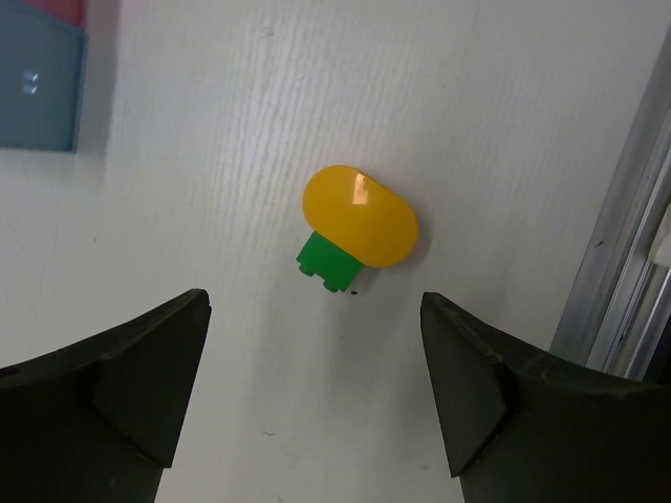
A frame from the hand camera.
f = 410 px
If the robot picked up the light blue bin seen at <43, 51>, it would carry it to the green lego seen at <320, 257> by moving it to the right in the frame.
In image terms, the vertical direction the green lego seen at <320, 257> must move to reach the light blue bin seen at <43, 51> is up.
